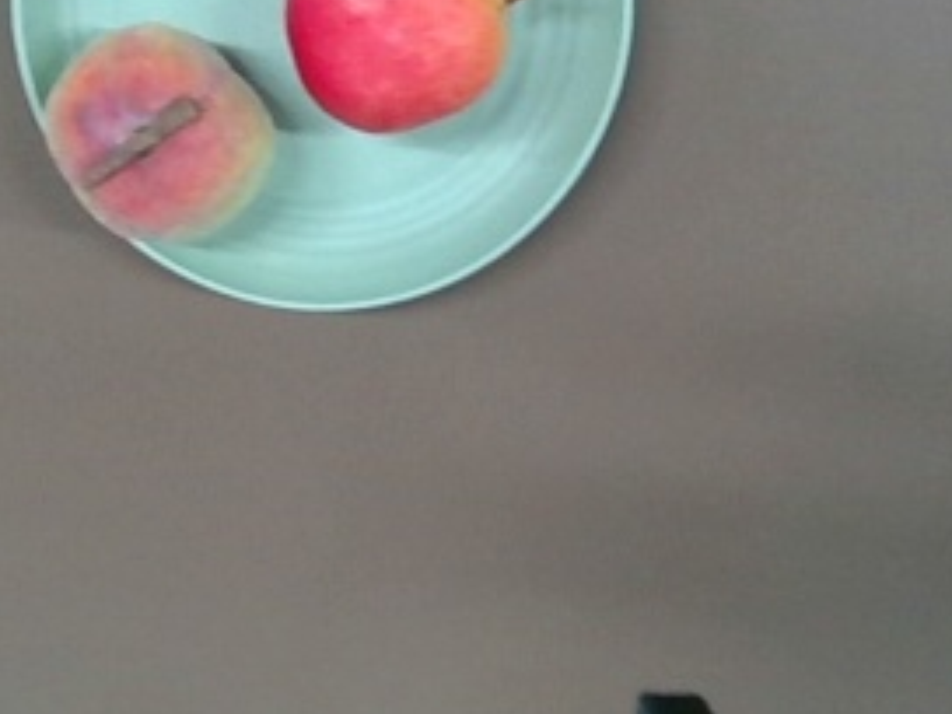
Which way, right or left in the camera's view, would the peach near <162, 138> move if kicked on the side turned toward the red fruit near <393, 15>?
left
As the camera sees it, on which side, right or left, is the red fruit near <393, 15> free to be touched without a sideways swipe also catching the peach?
right
